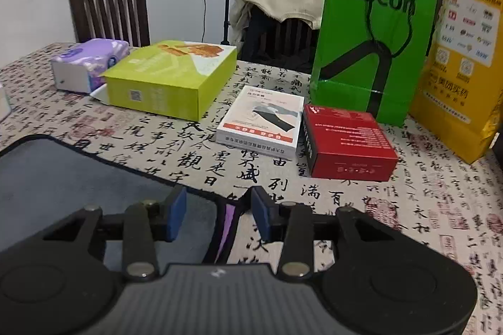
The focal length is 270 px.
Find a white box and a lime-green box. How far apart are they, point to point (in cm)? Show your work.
White box: at (263, 120), depth ≈ 32.7 cm
Lime-green box: at (170, 79), depth ≈ 34.7 cm
Gap across the image ≈ 13.2 cm
Depth gap = 34.7 − 32.7 = 2.0 cm
Distance = √(gap across the image² + depth gap²) = √(13.2² + 2.0²) = 13.4 cm
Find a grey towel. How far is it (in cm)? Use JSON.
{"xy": [51, 186], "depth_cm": 23.0}
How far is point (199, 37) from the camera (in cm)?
169.2
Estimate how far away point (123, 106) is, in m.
0.382
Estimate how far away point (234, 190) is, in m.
0.258
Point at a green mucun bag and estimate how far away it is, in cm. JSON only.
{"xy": [373, 33], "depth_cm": 31.5}
